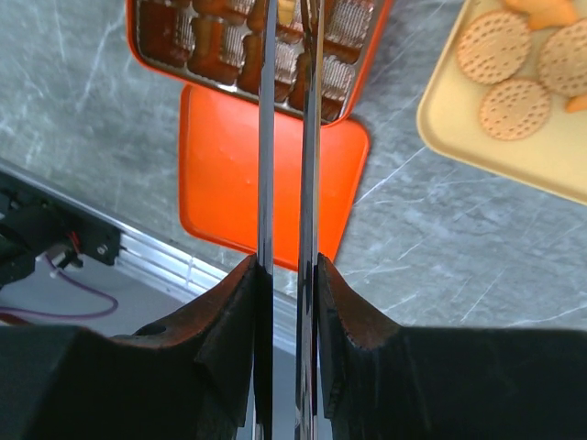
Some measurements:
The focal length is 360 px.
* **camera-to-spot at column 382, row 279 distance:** 40.1 cm
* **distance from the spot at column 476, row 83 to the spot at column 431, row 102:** 3.5 cm
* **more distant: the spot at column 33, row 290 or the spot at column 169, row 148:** The spot at column 33, row 290
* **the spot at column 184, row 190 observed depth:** 40.8 cm
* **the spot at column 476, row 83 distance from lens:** 27.5 cm
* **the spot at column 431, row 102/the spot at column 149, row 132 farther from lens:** The spot at column 149, row 132
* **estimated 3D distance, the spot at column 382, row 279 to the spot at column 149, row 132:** 30.0 cm
